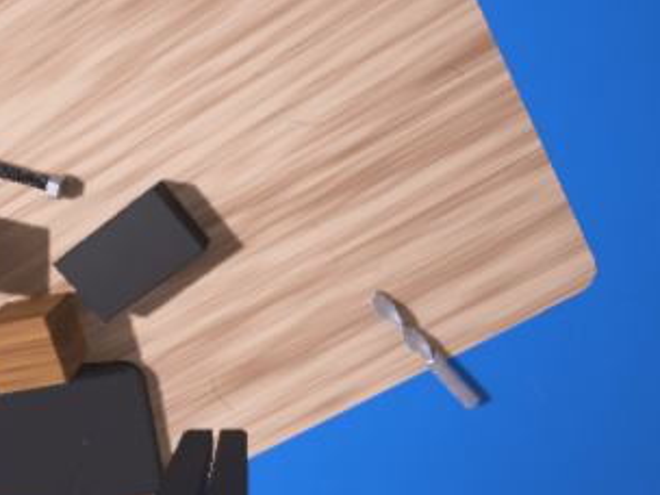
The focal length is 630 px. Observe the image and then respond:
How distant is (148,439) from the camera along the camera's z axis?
0.291 metres

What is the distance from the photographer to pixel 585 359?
0.300m

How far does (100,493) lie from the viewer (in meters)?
0.298

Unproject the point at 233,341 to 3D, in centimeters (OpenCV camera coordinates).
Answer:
(-4.5, 4.4, 28.8)

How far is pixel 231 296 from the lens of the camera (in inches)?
11.08

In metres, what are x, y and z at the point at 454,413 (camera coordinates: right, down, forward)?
(0.059, 0.080, 0.305)

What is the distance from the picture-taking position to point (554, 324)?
0.964 feet

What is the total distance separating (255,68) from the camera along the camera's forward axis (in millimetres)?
254

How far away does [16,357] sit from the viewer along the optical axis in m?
0.251

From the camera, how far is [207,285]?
0.279 metres
